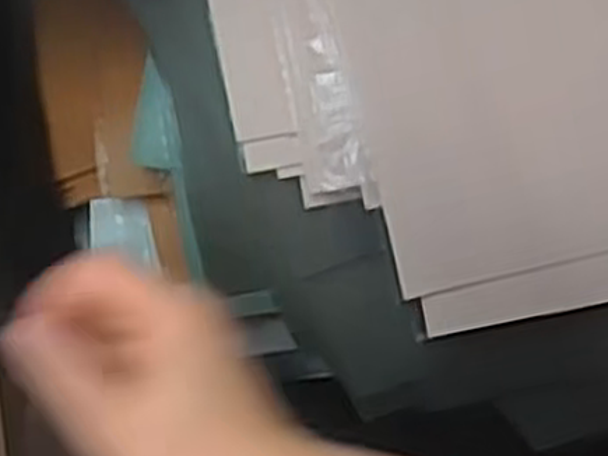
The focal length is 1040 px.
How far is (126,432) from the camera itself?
0.372 meters

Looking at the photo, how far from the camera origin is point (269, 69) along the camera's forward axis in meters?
0.599

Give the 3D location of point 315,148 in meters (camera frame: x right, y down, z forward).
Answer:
(0.005, -0.045, 0.602)

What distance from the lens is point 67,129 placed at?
739mm

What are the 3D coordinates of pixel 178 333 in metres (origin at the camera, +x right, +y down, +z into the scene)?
(-0.046, 0.039, 0.383)

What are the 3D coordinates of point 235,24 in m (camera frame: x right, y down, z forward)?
(-0.039, -0.117, 0.599)

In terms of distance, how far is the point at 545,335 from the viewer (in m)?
0.760

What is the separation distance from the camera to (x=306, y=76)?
59.9 cm

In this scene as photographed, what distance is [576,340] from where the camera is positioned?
759 millimetres

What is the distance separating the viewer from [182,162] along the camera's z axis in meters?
0.677

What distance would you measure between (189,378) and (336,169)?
245mm

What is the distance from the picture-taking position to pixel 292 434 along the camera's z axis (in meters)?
0.388

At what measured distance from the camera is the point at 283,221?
70.0 centimetres
